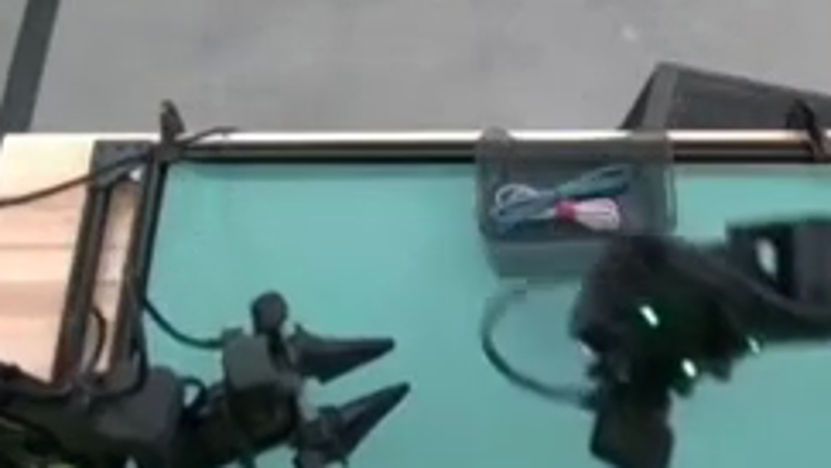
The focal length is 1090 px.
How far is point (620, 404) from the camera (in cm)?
77.0
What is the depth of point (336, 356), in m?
0.876
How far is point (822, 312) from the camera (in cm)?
66.8
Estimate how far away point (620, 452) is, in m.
0.756
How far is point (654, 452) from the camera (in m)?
0.766
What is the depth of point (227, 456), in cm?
84.3
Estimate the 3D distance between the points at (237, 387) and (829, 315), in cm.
41.5
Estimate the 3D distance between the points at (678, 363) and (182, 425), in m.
0.364
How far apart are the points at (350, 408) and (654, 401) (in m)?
0.234
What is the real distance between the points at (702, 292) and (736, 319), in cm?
2.8
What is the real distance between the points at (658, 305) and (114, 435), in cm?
38.8
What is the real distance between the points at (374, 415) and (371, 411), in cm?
0.7
